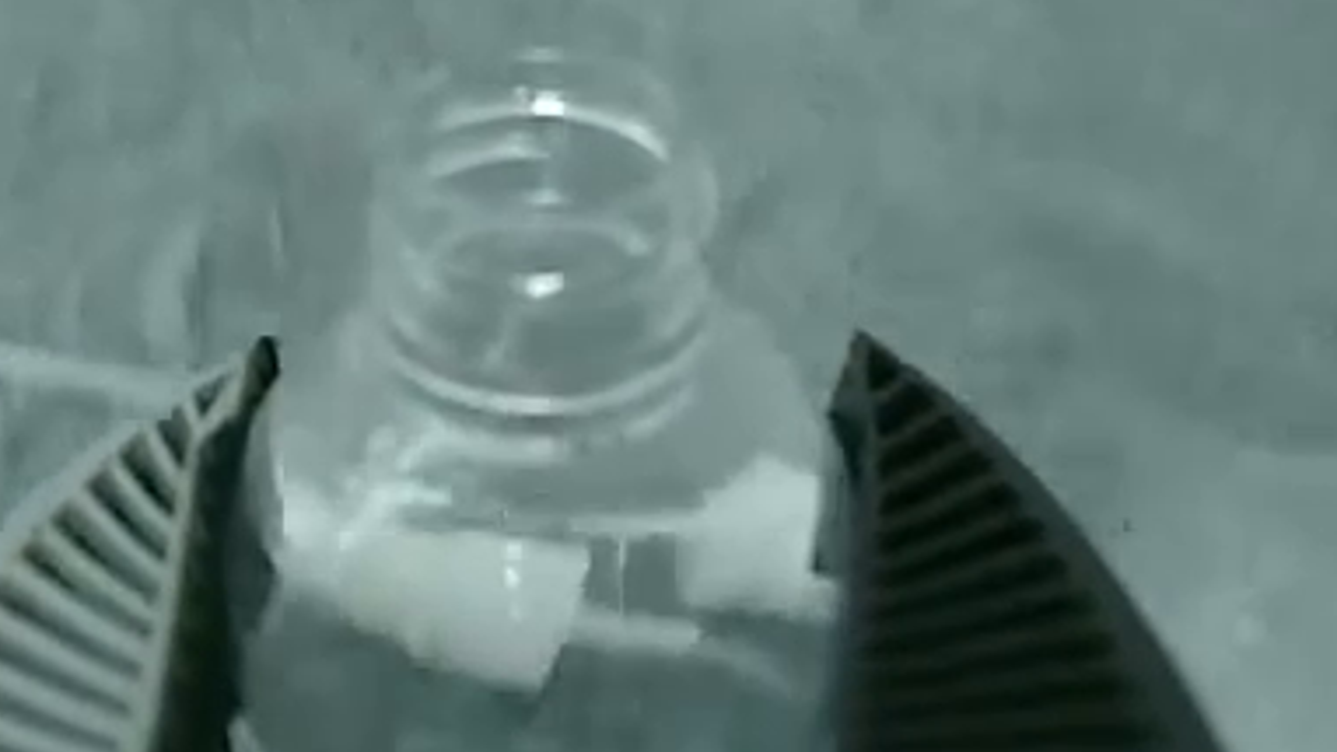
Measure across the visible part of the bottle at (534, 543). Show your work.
Actual size ~ 4.1 cm
Edges: (260, 543), (817, 543)
Size in pixels = 817 - 260 = 557 px
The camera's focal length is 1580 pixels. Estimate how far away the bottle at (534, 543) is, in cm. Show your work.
Distance from the camera = focal length * actual size / size in pixels = 1580 * 4.1 / 557 = 11.6 cm
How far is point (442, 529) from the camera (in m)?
0.12
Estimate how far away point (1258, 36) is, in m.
0.25
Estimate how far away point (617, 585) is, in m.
0.12
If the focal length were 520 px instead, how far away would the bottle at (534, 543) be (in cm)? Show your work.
Distance from the camera = focal length * actual size / size in pixels = 520 * 4.1 / 557 = 3.8 cm
